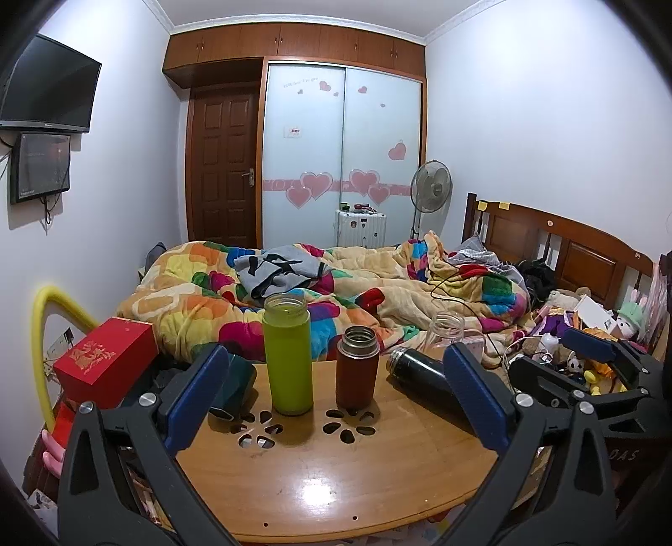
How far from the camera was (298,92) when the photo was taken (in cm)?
186.7

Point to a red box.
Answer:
(105, 360)

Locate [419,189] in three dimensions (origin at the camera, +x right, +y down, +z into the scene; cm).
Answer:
(62.9, -62.0, 180.7)

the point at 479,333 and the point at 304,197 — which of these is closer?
the point at 479,333

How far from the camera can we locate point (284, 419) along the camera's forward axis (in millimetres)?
332

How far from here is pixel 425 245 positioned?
3.747 feet

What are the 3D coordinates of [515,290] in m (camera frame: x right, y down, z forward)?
(0.668, 0.071, 0.796)

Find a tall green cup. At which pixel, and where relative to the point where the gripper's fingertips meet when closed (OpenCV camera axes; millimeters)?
[288, 355], offset (-59, 70, 176)

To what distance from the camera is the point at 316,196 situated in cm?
223.4

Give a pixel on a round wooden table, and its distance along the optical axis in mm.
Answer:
(319, 475), 245 mm

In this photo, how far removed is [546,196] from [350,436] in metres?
1.484

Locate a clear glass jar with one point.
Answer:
(445, 329)

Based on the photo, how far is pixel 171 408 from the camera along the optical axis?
0.066 m

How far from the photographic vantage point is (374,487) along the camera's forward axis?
0.226 meters

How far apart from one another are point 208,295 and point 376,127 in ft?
6.890

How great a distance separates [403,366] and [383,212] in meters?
2.126

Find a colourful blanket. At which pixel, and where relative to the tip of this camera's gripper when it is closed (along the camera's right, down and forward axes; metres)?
[336, 285], offset (0.000, 0.015, 0.803)

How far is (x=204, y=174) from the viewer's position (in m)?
2.454

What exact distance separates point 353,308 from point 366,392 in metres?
0.407

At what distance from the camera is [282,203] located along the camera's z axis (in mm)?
2202

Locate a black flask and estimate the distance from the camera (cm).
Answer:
(424, 380), 36.6 cm

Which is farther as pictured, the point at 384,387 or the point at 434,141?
the point at 434,141

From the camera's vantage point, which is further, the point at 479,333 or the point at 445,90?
the point at 445,90
